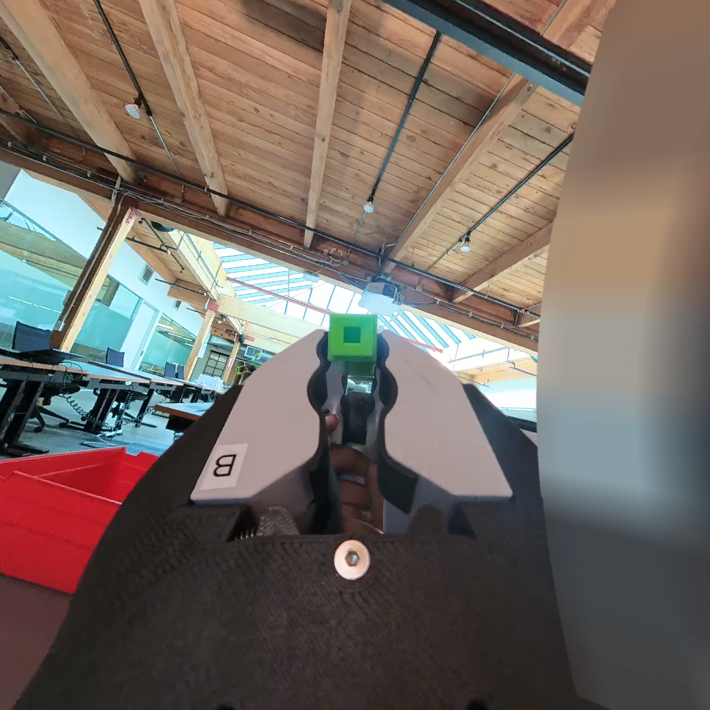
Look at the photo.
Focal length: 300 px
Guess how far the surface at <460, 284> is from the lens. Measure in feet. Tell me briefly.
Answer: Somewhere near 14.6 ft.
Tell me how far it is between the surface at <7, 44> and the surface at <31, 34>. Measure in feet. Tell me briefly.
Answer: They're about 2.8 ft apart.
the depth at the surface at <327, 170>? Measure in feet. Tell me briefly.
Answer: About 10.7 ft from the camera.
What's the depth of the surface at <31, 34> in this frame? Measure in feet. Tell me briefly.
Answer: Roughly 8.0 ft.
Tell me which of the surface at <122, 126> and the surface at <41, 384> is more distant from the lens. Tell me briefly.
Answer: The surface at <122, 126> lies farther out.
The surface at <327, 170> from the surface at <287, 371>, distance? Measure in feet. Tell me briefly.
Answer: 12.4 ft or so.
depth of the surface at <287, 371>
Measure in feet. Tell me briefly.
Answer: It's about 0.3 ft away.
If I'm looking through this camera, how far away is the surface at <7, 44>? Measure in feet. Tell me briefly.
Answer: 9.3 ft or so.
